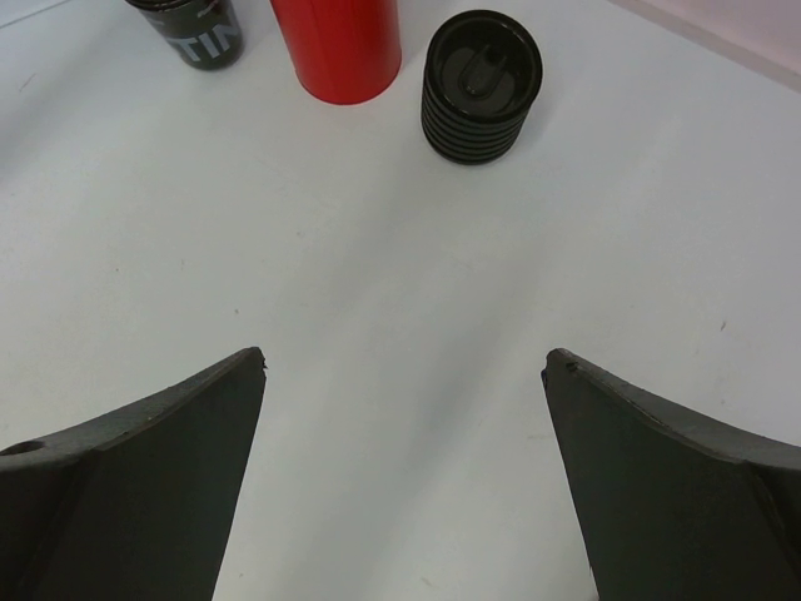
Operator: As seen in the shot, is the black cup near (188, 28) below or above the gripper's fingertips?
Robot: The black cup near (188, 28) appears above the gripper's fingertips in the shot.
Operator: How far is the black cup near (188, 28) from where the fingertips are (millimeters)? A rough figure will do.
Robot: Around 409 mm, I'd say.
